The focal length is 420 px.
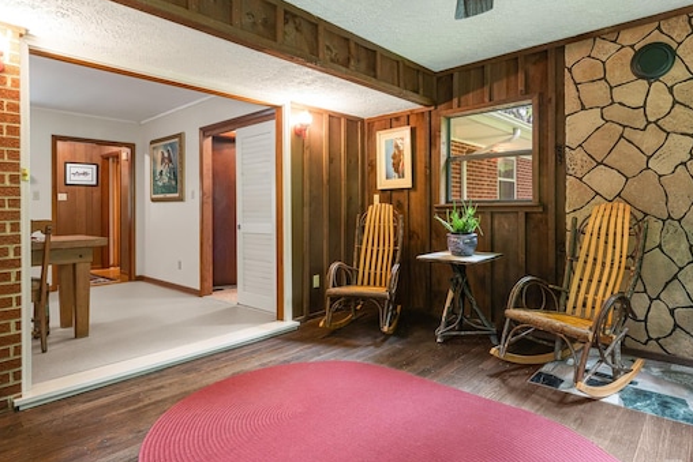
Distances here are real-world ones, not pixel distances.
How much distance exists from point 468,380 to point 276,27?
8.41 feet

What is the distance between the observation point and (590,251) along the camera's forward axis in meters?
2.94

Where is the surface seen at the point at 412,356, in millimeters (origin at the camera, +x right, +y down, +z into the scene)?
(500, 944, 3059)

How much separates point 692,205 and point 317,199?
3069mm

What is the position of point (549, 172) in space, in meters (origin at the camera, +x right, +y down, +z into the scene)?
(1.67, -0.48, 3.36)

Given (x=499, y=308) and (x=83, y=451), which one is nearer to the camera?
(x=83, y=451)

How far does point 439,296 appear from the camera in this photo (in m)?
4.19

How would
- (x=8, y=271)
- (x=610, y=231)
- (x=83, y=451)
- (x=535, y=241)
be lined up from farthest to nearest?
(x=535, y=241) > (x=610, y=231) > (x=8, y=271) > (x=83, y=451)

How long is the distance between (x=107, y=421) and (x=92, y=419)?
103mm

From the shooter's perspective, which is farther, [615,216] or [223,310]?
[223,310]

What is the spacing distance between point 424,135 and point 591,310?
2295 mm

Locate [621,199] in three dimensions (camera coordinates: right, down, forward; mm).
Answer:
(2059, -233, 3015)

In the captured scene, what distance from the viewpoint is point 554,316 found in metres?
2.66

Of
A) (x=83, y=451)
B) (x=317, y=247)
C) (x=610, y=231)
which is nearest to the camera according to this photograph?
(x=83, y=451)

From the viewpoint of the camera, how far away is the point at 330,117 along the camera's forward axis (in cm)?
441

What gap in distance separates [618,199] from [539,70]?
1.25 metres

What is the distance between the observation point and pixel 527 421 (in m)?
2.02

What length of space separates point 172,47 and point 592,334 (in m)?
3.04

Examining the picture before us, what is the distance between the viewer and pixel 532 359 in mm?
2838

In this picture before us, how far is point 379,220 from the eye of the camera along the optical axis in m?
4.19

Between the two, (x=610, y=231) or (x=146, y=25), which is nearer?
(x=146, y=25)

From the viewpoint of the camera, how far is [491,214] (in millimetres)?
3738

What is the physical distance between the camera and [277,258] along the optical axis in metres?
4.04
